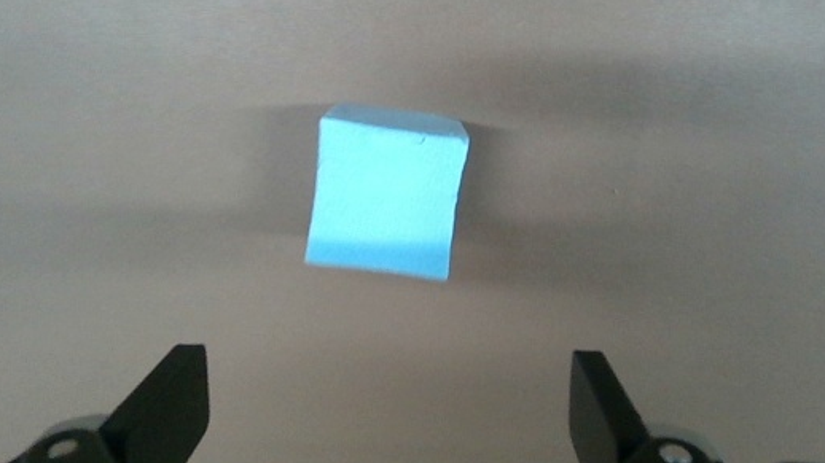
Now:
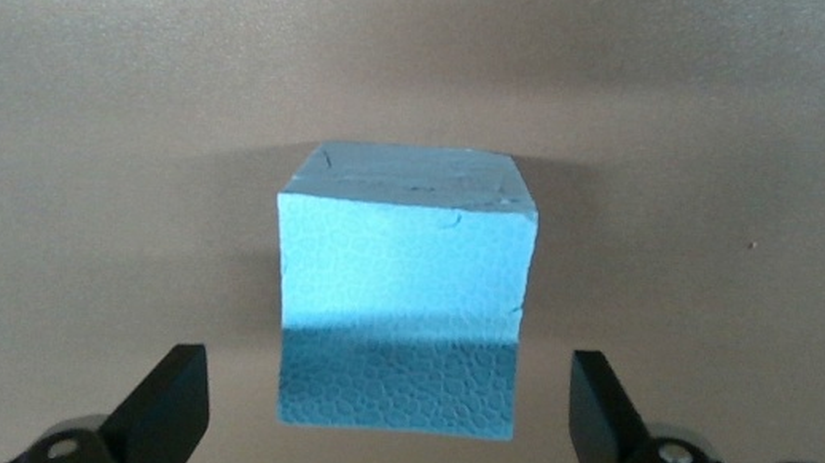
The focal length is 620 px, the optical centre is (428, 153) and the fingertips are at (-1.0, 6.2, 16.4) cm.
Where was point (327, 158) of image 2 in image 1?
[344, 110]
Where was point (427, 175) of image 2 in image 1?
[406, 121]
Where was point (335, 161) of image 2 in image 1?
[349, 112]
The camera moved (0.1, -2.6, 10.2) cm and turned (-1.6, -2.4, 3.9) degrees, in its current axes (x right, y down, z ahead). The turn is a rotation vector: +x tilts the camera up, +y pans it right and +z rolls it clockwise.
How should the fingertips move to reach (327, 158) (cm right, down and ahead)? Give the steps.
In image 1: (344, 110)
Lens distortion: small
With the camera's turn undone = (344, 110) rotated by (1.6, 2.4, -3.9) degrees = (367, 98)
Shift in y = 98 - 158 = -60 px
Pixels from centre = 98 - 153 = -55 px
Depth = (focal length × move down - pixels from centre × move ahead) / shift = (620 × (-2.6) - (-55) × 10.2) / (-60) = (-1612 - (-561)) / (-60) = -1051 / (-60) = 17.5 cm
Right of the camera = (x - centre x) × depth / focal length = (327 - 428) × 17.5 / 620 = -2.9 cm
Down from the camera = (y - centre y) × depth / focal length = (158 - 153) × 17.5 / 620 = 0.1 cm
From the fingertips = (right, down, depth) - fingertips = (-2.9, 0.1, 17.5) - (-1.0, 6.2, 16.4) = (-1.9, -6.1, 1.1) cm
Between the fingers? no
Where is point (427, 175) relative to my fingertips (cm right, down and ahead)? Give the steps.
In image 1: (406, 121)
Lens distortion: small
With the camera's turn undone = (406, 121) rotated by (1.6, 2.4, -3.9) degrees = (429, 104)
Shift in y = 104 - 175 = -71 px
Pixels from centre = 104 - 153 = -49 px
Depth = (focal length × move down - pixels from centre × move ahead) / shift = (620 × (-2.6) - (-49) × 10.2) / (-71) = (-1612 - (-499.8)) / (-71) = -1112.2 / (-71) = 15.7 cm
Right of the camera = (x - centre x) × depth / focal length = (427 - 428) × 15.7 / 620 = 0.0 cm
Down from the camera = (y - centre y) × depth / focal length = (175 - 153) × 15.7 / 620 = 0.6 cm
From the fingertips = (right, down, depth) - fingertips = (0.0, 0.6, 15.7) - (-1.0, 6.2, 16.4) = (1.0, -5.6, -0.7) cm
Between the fingers? no
